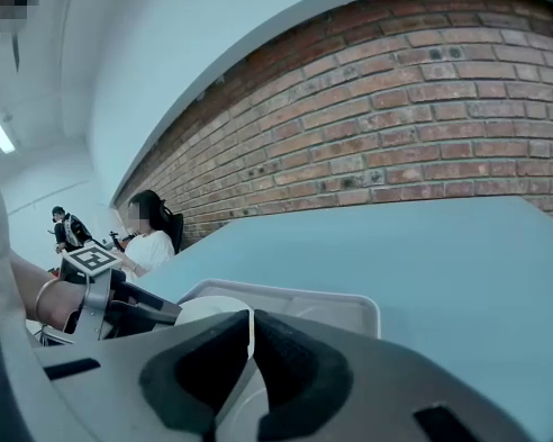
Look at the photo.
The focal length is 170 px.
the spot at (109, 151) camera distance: 1.359 m
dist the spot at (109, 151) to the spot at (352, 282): 2.513 m
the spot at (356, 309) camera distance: 0.189 m
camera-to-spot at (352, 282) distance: 0.254 m
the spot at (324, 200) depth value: 0.655 m
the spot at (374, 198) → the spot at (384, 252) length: 0.323 m
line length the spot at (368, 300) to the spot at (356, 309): 0.018 m
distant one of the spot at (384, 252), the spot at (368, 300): the spot at (384, 252)
